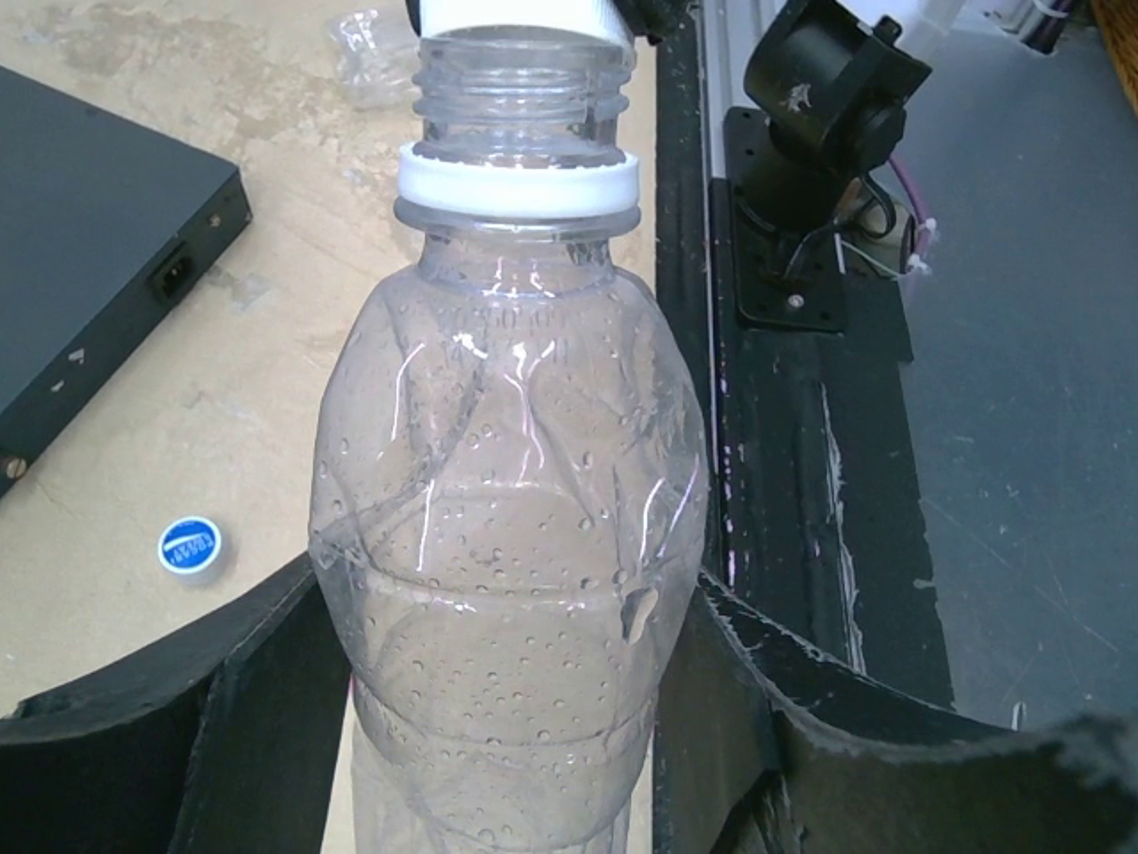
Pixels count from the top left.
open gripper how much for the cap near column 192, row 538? 0.029 m.
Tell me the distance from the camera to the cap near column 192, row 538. 0.365 m.
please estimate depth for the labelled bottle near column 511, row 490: 0.095 m.
